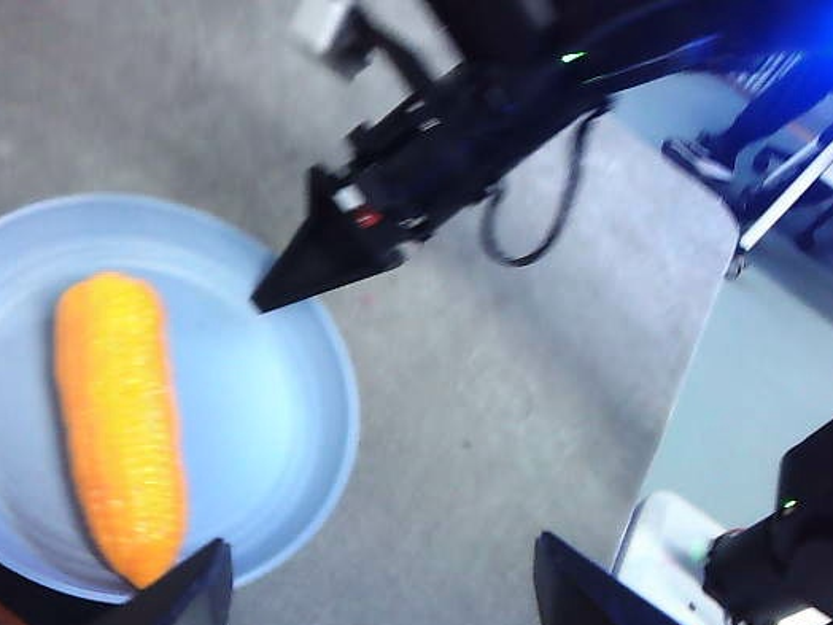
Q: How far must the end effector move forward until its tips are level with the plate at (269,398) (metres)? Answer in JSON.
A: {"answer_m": 0.31}
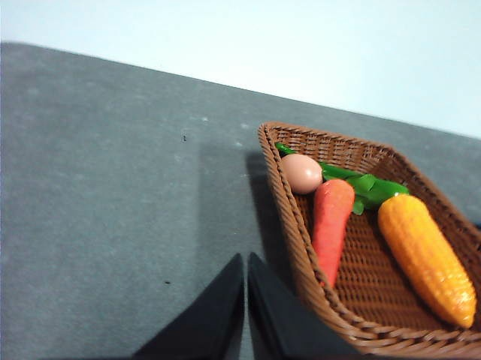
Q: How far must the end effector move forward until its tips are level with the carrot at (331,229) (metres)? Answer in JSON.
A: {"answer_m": 0.17}
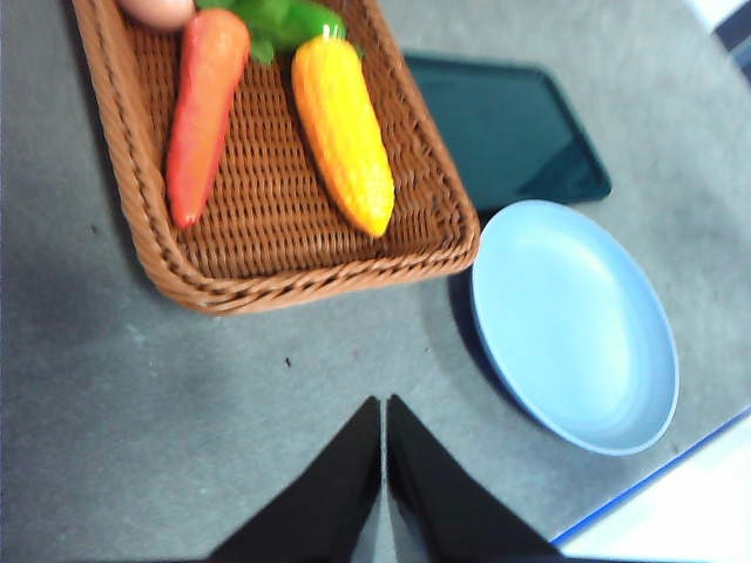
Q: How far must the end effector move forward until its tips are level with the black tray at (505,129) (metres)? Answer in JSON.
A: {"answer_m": 0.41}
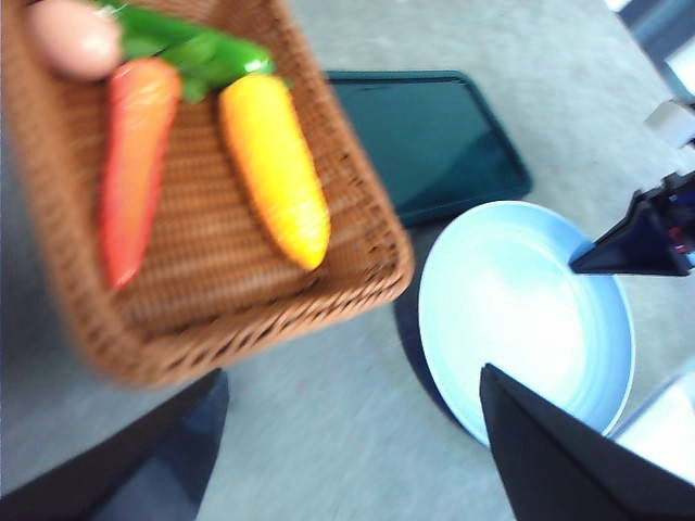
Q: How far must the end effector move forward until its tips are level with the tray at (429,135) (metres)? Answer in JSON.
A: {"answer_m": 0.40}
